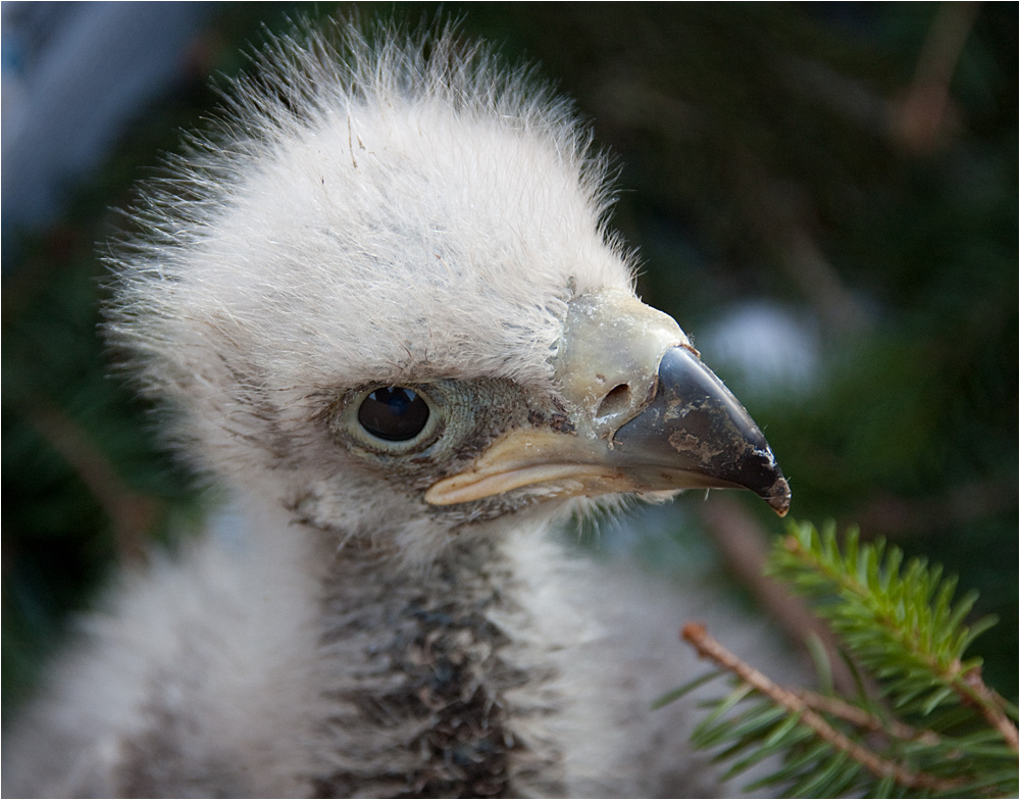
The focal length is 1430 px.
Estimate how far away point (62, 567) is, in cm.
30.7
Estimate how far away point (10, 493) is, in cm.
28.5
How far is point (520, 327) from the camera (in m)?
0.202
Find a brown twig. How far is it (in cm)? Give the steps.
Position in the image: (810, 714)
Edge pixels: (681, 633), (949, 790)
Size in the image = sqrt((949 - 681)^2 + (790 - 633)^2) = 311 px
Physical size ≈ 4.6 cm
Depth = focal length * physical size / size in the image = 1430 * 4.6 / 311 = 21.2 cm
